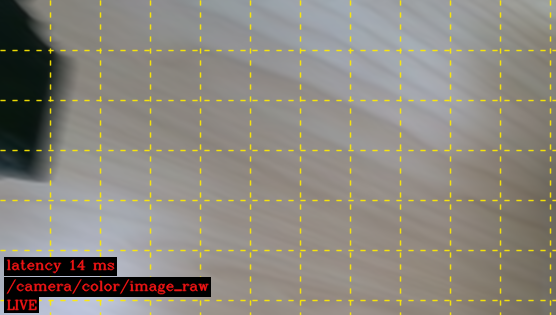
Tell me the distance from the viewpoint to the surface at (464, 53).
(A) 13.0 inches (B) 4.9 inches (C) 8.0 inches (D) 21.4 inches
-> C
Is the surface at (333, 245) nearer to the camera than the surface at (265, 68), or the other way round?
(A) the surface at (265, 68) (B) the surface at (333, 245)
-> A
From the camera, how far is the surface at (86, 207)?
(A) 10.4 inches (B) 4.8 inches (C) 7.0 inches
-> A
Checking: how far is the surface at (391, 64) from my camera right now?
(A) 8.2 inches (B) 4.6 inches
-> A
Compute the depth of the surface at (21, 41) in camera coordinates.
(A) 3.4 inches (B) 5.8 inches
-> A
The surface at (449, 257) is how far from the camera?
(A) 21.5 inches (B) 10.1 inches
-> B
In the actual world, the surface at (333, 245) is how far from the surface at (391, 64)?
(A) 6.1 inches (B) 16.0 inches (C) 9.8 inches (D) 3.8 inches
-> D
